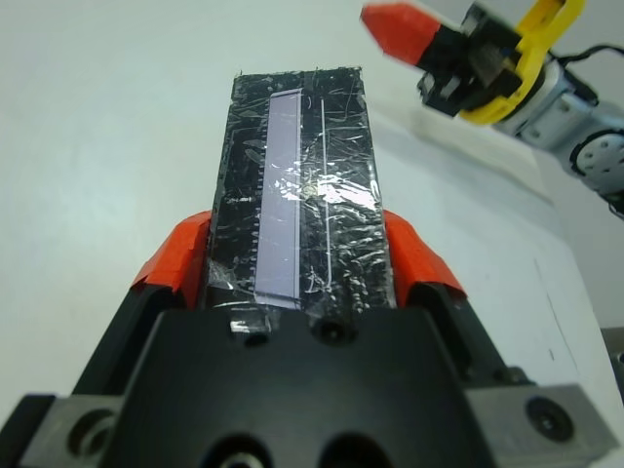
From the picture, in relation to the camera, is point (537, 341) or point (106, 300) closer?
point (106, 300)

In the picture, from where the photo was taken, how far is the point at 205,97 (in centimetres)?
19.5

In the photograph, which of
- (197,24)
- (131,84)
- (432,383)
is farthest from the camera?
(197,24)

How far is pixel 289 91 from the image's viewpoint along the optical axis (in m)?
0.135

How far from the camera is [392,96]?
29.4 cm

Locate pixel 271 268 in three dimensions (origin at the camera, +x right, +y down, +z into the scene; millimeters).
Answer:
(-7, 8, 98)

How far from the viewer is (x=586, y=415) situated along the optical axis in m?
0.046

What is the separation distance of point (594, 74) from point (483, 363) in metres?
0.889

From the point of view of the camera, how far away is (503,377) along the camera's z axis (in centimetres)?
6.0

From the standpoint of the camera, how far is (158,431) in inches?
1.69

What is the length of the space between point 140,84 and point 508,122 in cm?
27.1

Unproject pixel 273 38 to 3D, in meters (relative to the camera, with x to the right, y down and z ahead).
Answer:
(-0.018, -0.191, 0.271)

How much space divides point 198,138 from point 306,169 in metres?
0.091

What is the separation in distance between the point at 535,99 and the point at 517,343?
0.179m

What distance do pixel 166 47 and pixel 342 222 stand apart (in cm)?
20.1

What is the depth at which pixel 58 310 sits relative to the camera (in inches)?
4.21

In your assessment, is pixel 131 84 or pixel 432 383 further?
pixel 131 84

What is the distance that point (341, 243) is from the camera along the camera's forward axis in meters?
0.100

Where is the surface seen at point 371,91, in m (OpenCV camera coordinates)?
(0.076, -0.148, 0.283)

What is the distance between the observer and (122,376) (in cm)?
6.3

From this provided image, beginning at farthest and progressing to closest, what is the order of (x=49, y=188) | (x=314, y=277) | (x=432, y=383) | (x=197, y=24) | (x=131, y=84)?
(x=197, y=24)
(x=131, y=84)
(x=49, y=188)
(x=314, y=277)
(x=432, y=383)

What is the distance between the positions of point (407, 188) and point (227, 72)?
6.27 inches

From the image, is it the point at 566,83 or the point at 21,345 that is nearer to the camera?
the point at 21,345
